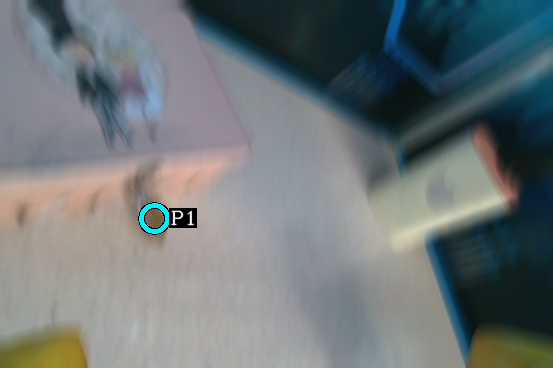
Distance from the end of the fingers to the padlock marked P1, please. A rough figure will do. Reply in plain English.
Distance from the claw tips to the padlock marked P1 is estimated at 272 millimeters.
